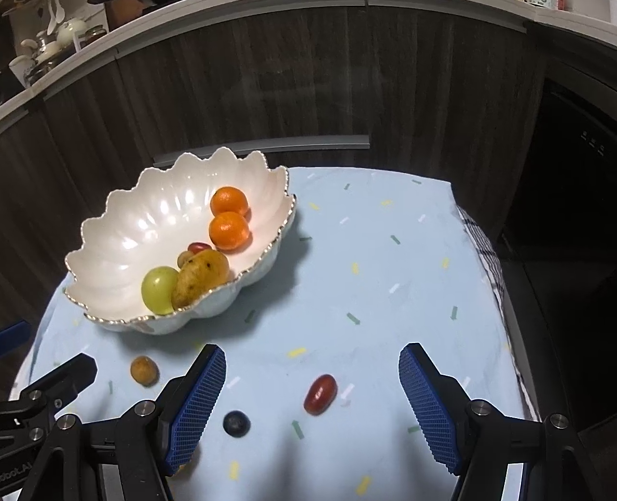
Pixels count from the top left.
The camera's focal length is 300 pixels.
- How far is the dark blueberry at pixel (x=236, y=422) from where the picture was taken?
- 192 millimeters.
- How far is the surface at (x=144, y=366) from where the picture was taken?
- 222 millimeters.
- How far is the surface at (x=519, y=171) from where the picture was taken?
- 594 millimeters.
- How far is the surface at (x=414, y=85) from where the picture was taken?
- 533 millimeters.
